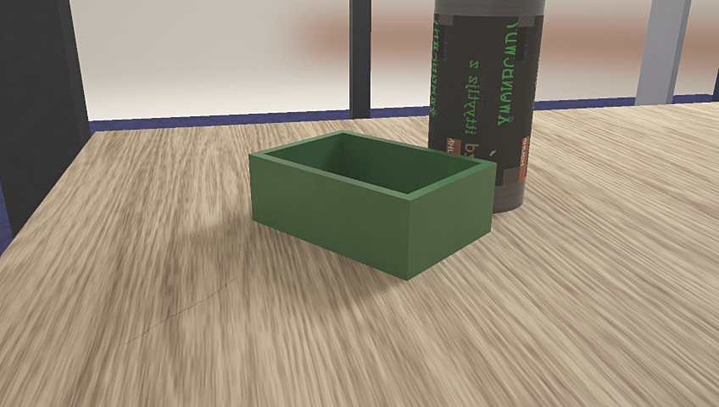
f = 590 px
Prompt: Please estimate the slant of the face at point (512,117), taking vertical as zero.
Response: Approximately 0°

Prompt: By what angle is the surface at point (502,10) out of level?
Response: Approximately 90°

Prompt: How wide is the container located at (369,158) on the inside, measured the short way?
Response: Approximately 5.7 cm

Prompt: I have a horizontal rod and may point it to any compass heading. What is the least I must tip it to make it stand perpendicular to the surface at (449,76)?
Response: Approximately 0°

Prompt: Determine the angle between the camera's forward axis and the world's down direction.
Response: Approximately 69°

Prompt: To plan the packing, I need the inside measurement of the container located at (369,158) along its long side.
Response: Approximately 8.6 cm

